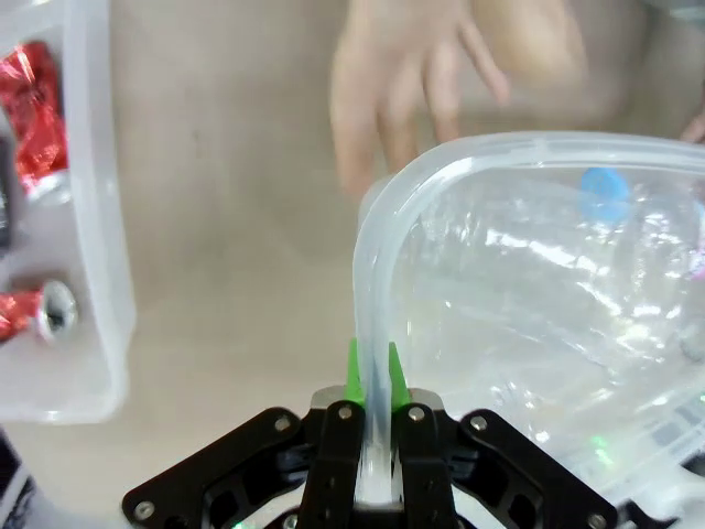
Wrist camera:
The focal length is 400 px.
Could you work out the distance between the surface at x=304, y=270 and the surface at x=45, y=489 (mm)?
465 mm
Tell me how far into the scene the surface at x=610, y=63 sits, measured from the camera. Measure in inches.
11.6 in
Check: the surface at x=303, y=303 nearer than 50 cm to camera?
Yes
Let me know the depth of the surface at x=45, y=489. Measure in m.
0.350 m
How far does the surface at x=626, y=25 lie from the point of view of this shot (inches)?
11.1 in
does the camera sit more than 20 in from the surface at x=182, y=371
No
